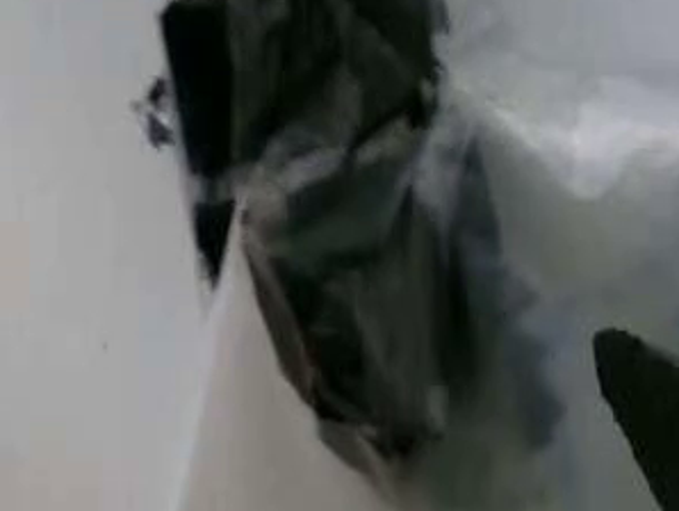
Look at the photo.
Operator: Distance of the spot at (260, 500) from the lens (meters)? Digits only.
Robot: 0.208
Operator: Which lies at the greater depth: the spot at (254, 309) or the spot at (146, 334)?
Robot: spot at (146, 334)
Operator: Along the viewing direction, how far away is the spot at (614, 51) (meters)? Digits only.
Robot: 0.145
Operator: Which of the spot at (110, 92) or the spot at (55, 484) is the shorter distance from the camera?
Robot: spot at (110, 92)
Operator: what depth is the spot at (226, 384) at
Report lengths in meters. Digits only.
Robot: 0.216
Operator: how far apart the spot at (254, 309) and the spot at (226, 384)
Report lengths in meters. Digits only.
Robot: 0.029
